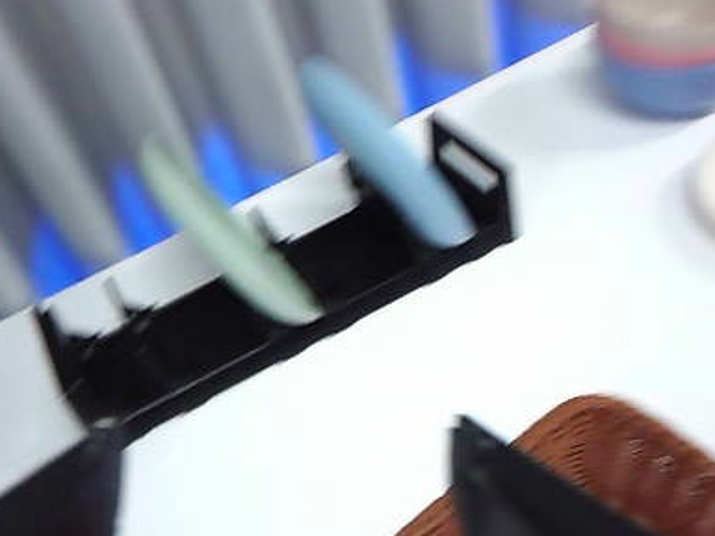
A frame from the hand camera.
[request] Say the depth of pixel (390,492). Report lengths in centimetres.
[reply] 60.3 centimeters
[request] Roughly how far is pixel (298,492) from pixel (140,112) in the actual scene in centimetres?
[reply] 38.6 centimeters
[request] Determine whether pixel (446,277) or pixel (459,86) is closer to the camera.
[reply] pixel (446,277)
